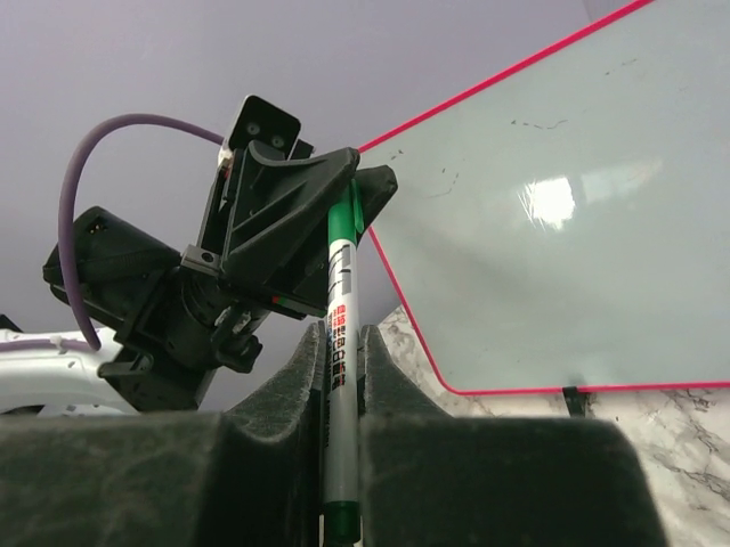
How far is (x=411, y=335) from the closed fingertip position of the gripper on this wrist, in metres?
0.54

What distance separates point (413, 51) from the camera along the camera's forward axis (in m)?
0.65

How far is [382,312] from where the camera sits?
792 mm

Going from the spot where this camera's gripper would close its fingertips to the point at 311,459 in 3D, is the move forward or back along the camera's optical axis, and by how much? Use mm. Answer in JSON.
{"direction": "back", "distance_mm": 63}

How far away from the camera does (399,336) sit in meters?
0.70

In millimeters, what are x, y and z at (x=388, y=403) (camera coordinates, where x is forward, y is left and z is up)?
(84, -4, -24)

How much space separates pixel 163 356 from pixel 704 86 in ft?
1.31

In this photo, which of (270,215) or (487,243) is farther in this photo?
(487,243)

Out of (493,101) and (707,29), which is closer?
(707,29)

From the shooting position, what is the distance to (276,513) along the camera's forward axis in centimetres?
5.9

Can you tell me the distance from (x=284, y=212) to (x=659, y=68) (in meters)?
0.27

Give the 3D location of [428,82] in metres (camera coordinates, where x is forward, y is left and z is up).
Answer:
(0.676, -0.091, 0.295)

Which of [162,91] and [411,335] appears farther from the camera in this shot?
[411,335]

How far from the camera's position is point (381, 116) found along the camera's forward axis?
26.57 inches

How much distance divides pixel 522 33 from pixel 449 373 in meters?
0.54

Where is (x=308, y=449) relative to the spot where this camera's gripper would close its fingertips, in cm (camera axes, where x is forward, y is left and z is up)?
(-6.9, 0.5, -1.2)

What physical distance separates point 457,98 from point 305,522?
1.184 feet

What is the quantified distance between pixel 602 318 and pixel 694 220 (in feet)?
0.35

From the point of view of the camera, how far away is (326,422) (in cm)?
10.8

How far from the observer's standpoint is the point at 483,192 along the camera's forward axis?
396mm

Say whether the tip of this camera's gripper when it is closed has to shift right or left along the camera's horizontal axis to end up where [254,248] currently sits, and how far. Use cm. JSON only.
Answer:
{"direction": "left", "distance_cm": 4.4}

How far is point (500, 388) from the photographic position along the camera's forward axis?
1.588 ft

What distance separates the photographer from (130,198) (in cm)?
61.6

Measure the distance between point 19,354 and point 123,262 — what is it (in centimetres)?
19.1

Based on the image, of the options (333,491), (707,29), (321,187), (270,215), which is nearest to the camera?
(333,491)

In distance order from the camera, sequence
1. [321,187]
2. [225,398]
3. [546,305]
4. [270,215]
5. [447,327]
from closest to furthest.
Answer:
[321,187], [270,215], [546,305], [447,327], [225,398]

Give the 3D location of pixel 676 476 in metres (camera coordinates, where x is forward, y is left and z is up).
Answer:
(0.350, -0.245, -0.159)
